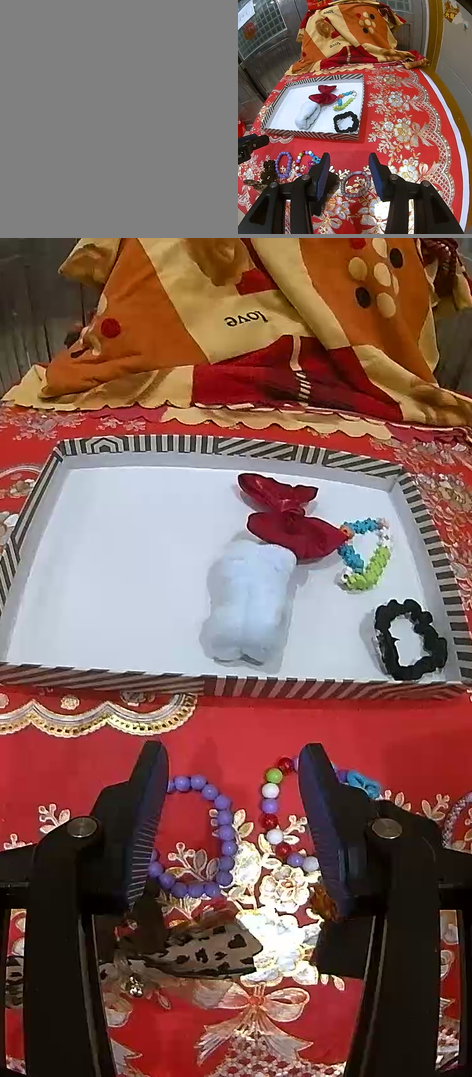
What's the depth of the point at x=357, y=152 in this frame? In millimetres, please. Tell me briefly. The camera is 236 mm from the point at x=357, y=152.
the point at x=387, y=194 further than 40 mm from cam Yes.
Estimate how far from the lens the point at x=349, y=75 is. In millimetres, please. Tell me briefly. 366 mm or so.
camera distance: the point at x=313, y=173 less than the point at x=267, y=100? Yes.
